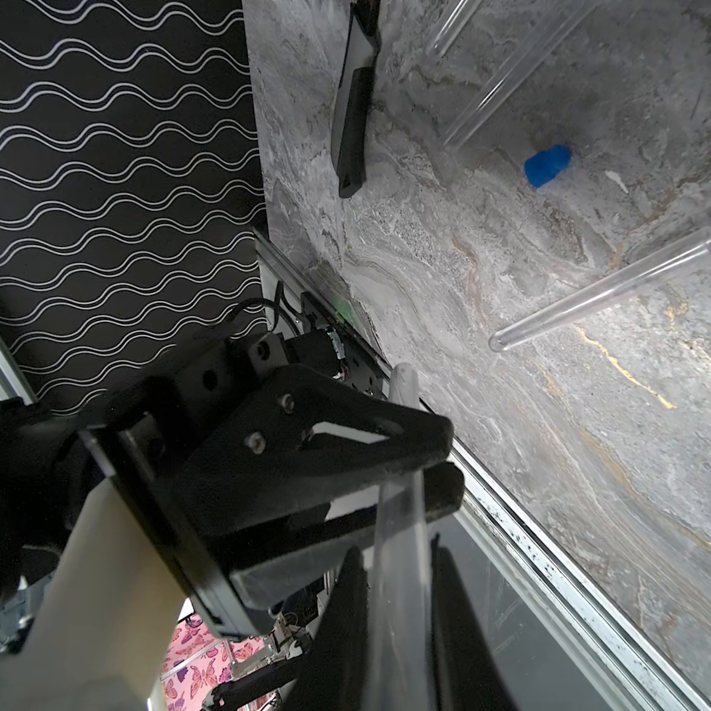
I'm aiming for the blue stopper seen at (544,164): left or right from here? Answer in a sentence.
Relative to my fingers, the blue stopper seen at (544,164) is on my right.
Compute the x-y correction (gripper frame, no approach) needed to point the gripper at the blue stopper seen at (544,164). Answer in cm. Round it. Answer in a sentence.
To line the gripper up with the blue stopper seen at (544,164) in its own frame, it should move 7 cm to the right and 7 cm up.
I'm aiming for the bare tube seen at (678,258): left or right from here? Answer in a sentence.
Relative to my fingers, the bare tube seen at (678,258) is on my right.
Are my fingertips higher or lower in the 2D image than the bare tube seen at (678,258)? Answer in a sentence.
In the 2D image, the fingertips appear lower than the bare tube seen at (678,258).
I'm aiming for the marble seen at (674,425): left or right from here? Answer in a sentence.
Relative to my fingers, the marble seen at (674,425) is on my right.
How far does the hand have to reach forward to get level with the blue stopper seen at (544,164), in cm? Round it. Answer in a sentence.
The approach depth from the fingertips to the blue stopper seen at (544,164) is about 17 cm.
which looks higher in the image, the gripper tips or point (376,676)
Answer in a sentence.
The gripper tips are higher in the image.
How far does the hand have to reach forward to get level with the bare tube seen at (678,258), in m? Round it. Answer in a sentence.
The approach-axis offset between the TCP and the bare tube seen at (678,258) is 0.12 m.
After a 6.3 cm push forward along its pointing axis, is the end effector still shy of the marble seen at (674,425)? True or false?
true
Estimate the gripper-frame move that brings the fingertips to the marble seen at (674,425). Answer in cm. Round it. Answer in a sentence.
The hand-frame displacement from the fingertips to the marble seen at (674,425) is 14 cm to the right, 4 cm down and 11 cm forward.
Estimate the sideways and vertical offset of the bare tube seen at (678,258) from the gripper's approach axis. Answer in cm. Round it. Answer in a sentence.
To center the bare tube seen at (678,258) on the tool axis, the gripper moves 12 cm to the right and 4 cm up.
